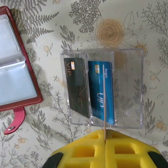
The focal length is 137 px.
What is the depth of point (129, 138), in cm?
7.5
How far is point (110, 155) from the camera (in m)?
0.060
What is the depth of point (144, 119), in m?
0.242
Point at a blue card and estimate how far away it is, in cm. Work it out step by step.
Position in the image: (99, 91)
Opposite edges: (99, 61), (102, 120)
Size in the image = √((102 − 99)² + (120 − 61)²) = 59 px
Physical size ≈ 8.4 cm
Depth = focal length × physical size / size in the image = 137 × 8.4 / 59 = 19.5 cm
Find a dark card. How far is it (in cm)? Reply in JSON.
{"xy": [77, 87], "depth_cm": 19.8}
